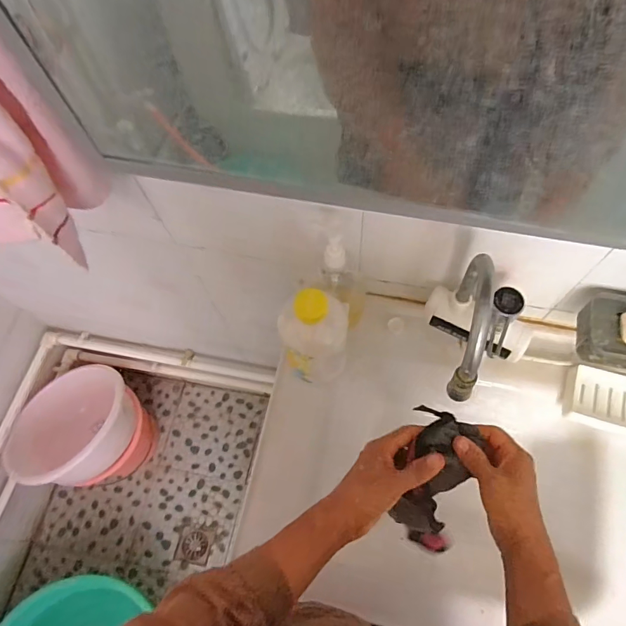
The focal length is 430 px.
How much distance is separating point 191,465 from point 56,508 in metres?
0.43

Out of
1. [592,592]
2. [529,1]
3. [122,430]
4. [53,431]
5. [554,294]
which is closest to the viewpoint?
[529,1]

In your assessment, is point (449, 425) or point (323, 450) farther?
point (323, 450)

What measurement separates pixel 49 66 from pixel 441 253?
52.15 inches

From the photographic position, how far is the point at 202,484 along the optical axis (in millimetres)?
1403

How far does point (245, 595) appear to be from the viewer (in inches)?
13.55

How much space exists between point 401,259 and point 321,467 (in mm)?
333

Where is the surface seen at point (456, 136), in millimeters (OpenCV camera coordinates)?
(89, -105, 274)

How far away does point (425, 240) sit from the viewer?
589 millimetres

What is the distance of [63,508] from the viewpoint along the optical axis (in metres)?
1.39

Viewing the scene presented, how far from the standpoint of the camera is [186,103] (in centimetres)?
176.2

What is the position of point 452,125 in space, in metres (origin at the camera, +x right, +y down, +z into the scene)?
(0.085, -0.110, 0.269)

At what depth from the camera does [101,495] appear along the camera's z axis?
4.599ft

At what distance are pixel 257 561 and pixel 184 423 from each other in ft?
3.93

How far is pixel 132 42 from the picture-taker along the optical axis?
1.58 metres

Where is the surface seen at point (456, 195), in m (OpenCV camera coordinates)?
(0.104, -0.081, 0.314)

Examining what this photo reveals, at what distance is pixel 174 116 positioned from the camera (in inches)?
68.17

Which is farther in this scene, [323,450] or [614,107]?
[323,450]

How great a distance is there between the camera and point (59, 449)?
1.27m

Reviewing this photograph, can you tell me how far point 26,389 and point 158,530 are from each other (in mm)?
570

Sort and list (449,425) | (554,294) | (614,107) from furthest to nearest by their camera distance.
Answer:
(554,294)
(449,425)
(614,107)

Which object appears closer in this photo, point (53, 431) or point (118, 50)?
point (53, 431)

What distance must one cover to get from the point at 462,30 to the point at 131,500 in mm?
1529
